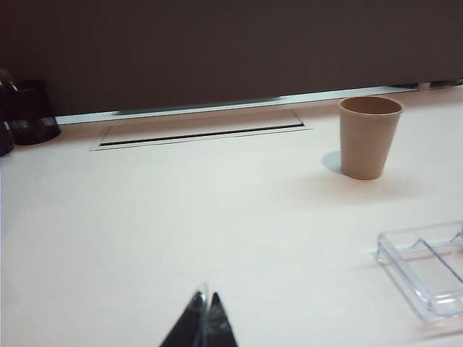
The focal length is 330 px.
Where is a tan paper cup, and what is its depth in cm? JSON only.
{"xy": [369, 117], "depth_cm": 38.0}
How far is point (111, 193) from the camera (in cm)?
44.3
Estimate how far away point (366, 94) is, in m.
0.735
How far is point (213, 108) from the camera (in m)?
0.719
